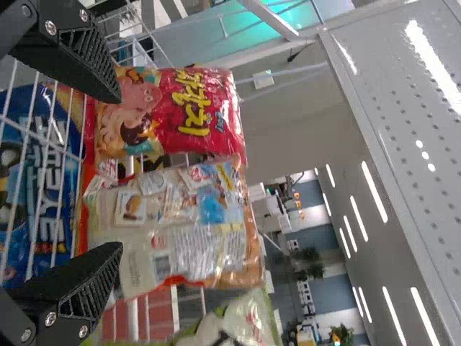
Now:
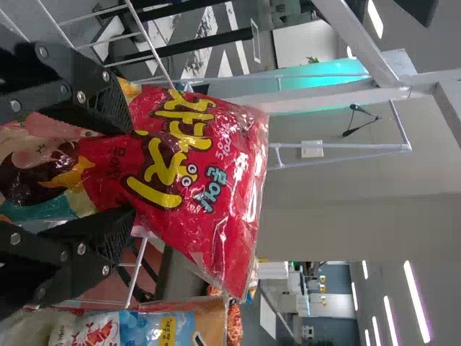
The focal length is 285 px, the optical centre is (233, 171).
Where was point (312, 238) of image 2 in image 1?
[279, 157]
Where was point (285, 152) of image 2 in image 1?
[242, 87]
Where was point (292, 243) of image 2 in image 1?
[263, 165]
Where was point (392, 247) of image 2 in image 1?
[344, 149]
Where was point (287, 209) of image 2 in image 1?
[253, 137]
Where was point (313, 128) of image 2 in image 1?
[261, 60]
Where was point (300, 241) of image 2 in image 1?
[270, 162]
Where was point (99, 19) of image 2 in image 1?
out of view
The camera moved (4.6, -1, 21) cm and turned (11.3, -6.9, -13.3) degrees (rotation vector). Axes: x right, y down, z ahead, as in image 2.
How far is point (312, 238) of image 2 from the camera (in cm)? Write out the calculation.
Match in image 1: (279, 157)
Lens distortion: small
Without the rotation = (279, 157) rotated by (-11.3, 6.9, 13.3) degrees = (311, 229)
Parallax in y = 229 - 238 = -9 px, too small to triangulate
Depth by eye ≈ 162.7 cm
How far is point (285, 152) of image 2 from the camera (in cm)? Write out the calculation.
Match in image 1: (242, 87)
Lens distortion: small
Without the rotation = (242, 87) rotated by (-11.3, 6.9, 13.3) degrees = (288, 152)
Parallax in x = 288 - 285 = 3 px, too small to triangulate
Depth by eye ≈ 156.9 cm
